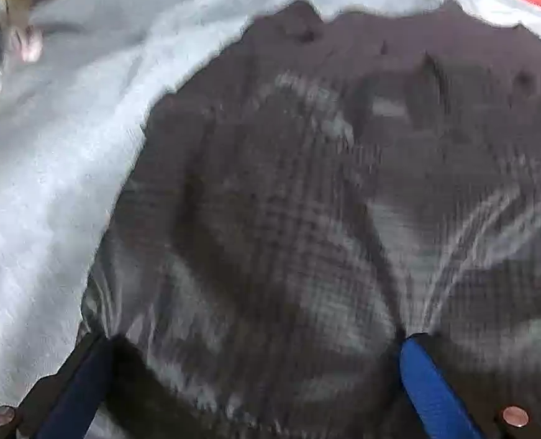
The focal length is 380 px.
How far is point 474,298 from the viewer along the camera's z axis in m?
0.118

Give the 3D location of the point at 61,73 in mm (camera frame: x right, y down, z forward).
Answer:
(-188, -135, 292)

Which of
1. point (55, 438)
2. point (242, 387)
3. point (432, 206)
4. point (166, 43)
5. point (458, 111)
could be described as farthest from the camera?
point (166, 43)

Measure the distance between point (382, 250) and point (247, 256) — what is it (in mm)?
47

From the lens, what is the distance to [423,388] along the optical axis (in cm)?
9.1

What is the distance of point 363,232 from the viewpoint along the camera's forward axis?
13.3 centimetres

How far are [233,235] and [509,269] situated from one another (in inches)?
4.07

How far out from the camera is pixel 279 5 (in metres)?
0.300

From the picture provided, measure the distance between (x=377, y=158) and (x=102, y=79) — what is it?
0.219 m

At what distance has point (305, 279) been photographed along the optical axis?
4.97 inches

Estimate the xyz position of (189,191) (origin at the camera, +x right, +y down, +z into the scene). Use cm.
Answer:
(-3.1, -1.1, 14.3)

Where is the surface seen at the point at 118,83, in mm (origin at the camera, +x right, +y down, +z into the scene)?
(-110, -101, 253)

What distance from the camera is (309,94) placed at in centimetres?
17.0

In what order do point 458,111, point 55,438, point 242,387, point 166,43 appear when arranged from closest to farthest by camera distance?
point 55,438
point 242,387
point 458,111
point 166,43

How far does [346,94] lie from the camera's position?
0.169m

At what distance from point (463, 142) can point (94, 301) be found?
16.3cm

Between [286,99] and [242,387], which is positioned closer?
[242,387]

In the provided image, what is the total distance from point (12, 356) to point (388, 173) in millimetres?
175

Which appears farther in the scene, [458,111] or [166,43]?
[166,43]

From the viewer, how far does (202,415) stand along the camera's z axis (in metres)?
0.105

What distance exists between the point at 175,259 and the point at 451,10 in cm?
32.3

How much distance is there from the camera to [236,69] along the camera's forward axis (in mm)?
190

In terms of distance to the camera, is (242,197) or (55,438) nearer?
(55,438)
